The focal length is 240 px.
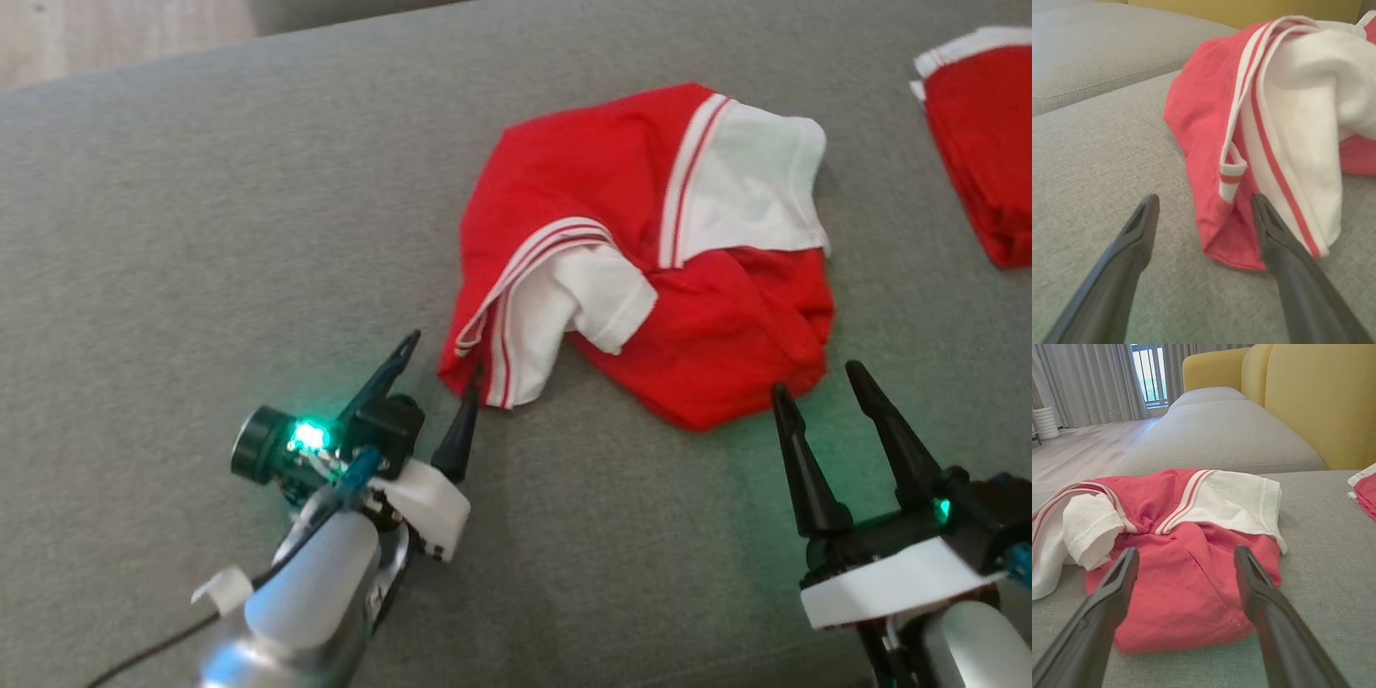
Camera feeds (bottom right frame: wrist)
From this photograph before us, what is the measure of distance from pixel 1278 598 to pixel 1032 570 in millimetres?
207

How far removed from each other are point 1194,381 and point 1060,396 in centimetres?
221.1

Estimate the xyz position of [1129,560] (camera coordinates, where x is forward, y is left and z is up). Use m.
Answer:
(0.094, 0.031, -0.019)

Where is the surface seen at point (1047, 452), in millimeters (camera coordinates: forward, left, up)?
(2296, 1590, 649)

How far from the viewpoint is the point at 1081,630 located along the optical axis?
0.062m

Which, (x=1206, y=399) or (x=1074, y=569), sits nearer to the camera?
(x=1074, y=569)

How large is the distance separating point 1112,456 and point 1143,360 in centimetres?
209.1

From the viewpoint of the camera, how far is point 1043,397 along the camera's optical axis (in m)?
2.972

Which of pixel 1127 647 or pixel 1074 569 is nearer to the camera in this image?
pixel 1127 647

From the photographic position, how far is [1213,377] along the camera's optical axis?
2437 mm

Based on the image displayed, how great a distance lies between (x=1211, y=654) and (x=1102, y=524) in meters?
0.124

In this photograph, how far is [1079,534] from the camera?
0.576ft

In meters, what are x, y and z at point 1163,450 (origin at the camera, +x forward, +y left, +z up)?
(0.643, 0.111, 0.176)

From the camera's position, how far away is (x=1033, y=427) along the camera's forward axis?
2538mm

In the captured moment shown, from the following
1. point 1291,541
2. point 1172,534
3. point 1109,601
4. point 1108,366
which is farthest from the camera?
point 1108,366

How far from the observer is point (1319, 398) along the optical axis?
0.680 m

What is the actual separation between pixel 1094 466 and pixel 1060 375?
245.9 cm

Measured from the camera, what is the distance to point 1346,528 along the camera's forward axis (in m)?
0.257

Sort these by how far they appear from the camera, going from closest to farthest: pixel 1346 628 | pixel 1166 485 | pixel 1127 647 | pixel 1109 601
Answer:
pixel 1109 601 < pixel 1127 647 < pixel 1346 628 < pixel 1166 485

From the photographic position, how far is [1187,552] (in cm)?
17.1

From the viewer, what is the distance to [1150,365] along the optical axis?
332.0cm

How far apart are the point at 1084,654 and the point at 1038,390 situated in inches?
150.85

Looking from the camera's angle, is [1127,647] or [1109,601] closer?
[1109,601]
